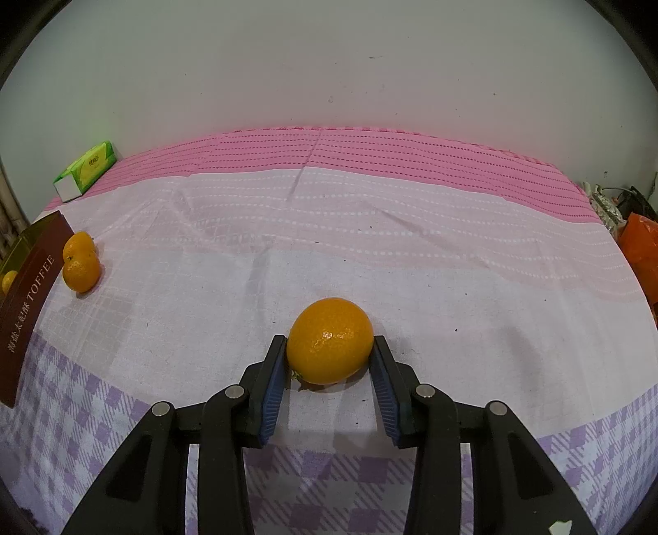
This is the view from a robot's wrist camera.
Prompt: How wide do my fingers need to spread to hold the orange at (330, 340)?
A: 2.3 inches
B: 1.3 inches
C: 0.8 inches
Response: B: 1.3 inches

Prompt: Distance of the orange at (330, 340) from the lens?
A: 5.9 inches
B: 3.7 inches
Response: B: 3.7 inches

